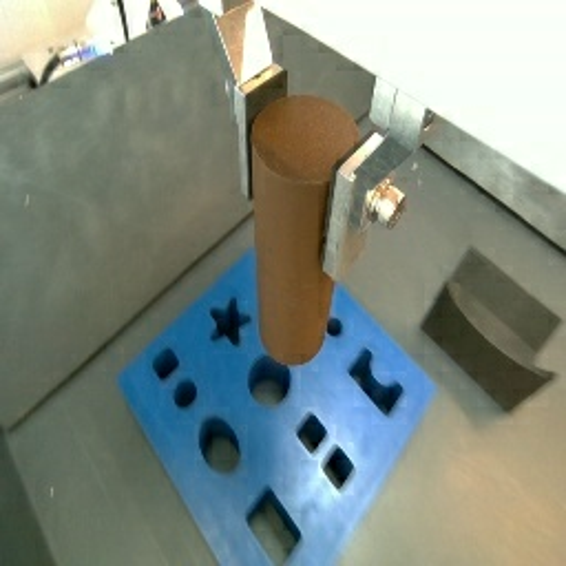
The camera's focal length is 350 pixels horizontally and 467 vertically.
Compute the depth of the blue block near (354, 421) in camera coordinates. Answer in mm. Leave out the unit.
325
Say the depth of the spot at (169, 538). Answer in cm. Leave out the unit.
32.2
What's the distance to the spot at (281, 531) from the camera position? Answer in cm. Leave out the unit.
32.4
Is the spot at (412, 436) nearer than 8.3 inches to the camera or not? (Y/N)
N.
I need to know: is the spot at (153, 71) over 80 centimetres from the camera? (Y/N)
N.
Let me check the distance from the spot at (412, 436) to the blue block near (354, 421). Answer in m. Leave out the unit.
0.089
